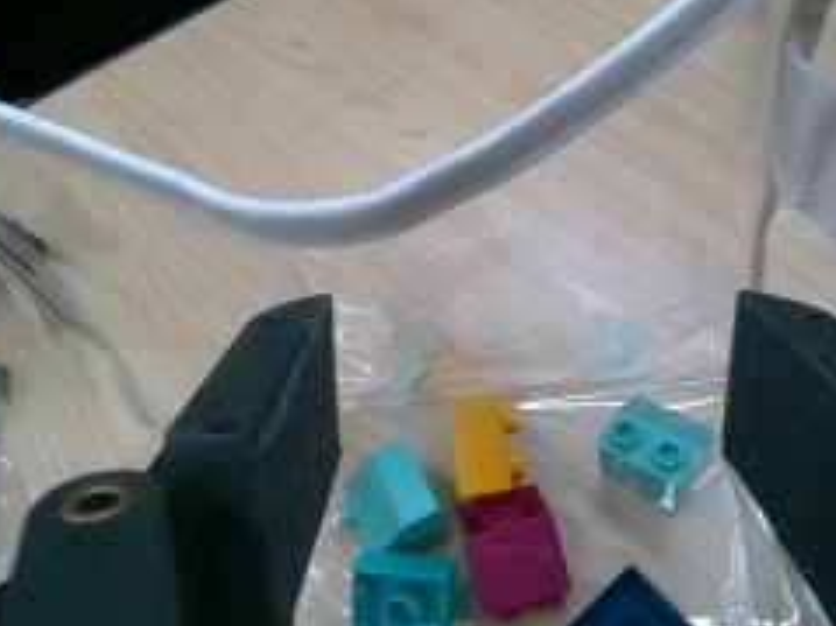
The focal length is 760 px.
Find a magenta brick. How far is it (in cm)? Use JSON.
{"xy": [512, 540], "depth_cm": 25.3}
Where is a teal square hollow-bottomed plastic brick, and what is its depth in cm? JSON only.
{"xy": [655, 442], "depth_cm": 26.6}
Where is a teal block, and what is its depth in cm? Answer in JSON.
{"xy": [393, 512], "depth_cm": 26.0}
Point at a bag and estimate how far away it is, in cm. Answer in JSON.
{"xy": [78, 309], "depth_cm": 36.9}
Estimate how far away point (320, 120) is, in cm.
42.9
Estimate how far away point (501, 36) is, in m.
0.45
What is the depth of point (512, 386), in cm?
31.9
